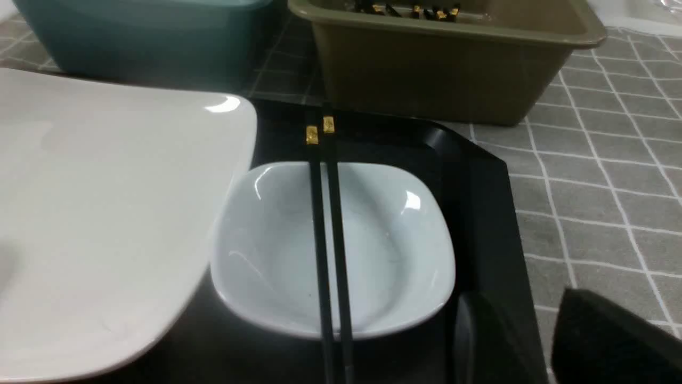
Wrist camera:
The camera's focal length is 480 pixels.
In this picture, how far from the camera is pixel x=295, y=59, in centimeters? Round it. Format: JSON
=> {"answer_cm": 47}
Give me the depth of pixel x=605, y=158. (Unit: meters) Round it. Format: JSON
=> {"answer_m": 0.39}
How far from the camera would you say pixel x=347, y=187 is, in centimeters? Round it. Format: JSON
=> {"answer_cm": 30}
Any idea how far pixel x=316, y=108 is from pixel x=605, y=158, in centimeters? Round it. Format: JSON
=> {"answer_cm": 23}
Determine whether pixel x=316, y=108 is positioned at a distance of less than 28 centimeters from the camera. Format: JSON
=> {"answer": false}
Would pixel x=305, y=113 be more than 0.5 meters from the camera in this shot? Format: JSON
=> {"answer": false}
